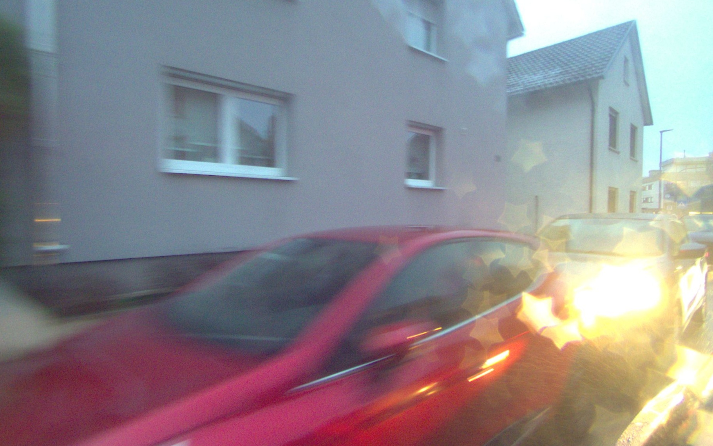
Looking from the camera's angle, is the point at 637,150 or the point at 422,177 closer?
the point at 422,177

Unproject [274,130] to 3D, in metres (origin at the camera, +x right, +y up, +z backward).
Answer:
(-1.38, 1.47, -6.38)

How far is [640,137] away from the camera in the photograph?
17769mm

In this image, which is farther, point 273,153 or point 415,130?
point 415,130

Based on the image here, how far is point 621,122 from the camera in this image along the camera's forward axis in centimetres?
1516

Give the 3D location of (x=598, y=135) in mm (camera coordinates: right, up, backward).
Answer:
(7943, 2785, -13047)

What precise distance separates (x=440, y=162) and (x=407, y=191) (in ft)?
4.57

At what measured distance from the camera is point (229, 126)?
568cm

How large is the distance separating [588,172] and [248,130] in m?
11.9

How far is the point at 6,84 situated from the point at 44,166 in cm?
116

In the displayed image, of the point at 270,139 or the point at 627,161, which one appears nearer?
the point at 270,139

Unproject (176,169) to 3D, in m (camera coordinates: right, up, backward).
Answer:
(-2.45, 0.70, -5.20)

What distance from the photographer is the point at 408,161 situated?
7837mm

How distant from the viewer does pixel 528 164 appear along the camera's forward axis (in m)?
14.8

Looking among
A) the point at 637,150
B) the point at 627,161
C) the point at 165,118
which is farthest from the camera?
the point at 637,150

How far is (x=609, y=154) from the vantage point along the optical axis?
1372cm

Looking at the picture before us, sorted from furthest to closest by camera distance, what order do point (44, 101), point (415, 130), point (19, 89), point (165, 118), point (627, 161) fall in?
1. point (627, 161)
2. point (415, 130)
3. point (165, 118)
4. point (44, 101)
5. point (19, 89)

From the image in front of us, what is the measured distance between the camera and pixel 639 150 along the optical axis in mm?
17845

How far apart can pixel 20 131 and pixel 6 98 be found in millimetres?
677

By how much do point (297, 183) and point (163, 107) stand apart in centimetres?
216

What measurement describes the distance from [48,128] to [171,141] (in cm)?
138

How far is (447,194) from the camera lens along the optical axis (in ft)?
28.7

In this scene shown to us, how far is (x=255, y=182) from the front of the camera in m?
5.71
